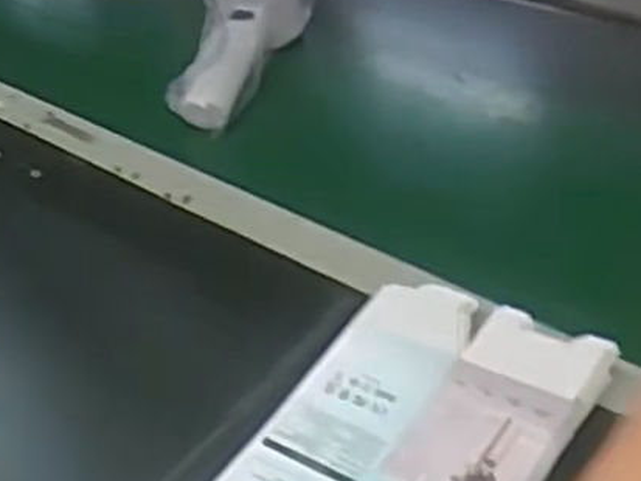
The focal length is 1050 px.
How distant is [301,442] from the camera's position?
460 millimetres

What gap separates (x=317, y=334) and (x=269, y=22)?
0.284m

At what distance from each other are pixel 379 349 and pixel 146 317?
21.3cm

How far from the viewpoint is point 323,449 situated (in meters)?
0.455

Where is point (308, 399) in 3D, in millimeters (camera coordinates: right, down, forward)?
(-6, 73, 476)

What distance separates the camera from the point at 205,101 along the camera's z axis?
2.241 feet

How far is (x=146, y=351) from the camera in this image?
0.654 m

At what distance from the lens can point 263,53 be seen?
725mm

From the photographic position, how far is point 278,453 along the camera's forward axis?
45.7cm

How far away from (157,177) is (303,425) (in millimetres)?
241

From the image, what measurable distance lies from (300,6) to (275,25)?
26mm

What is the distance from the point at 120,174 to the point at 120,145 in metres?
0.042

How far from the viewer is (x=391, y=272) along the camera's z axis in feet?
1.842

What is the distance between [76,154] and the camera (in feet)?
2.202

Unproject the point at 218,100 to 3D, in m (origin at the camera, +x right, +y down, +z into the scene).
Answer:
(-0.067, -0.091, 0.687)

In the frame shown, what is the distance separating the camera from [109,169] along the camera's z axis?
0.658 metres

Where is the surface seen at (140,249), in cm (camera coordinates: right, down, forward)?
(-11.1, 0.5, 64.6)
